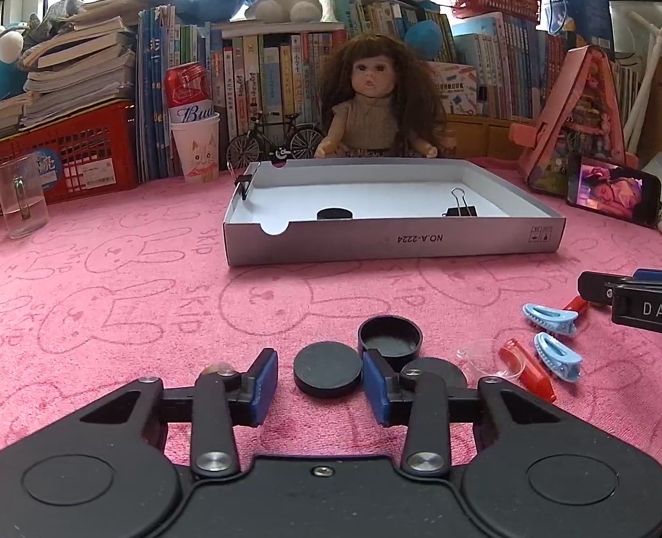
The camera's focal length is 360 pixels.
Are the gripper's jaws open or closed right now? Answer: The gripper's jaws are open, with a gap between them.
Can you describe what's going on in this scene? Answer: A black gripper reaches over a pink cloth-covered table where black round caps, light-blue clips and a few red items are scattered. Behind them is a shallow white box holding a black round piece and a binder clip. A long-haired doll, a red can in a paper cup, a phone and rows of books fill the background.
what depth is the flat black disc seen at (328,369) at
(Unit: inches) Don't use digits. Answer: Seven inches
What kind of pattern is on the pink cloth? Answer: It has outlined cartoon bunny faces along with some lettering.
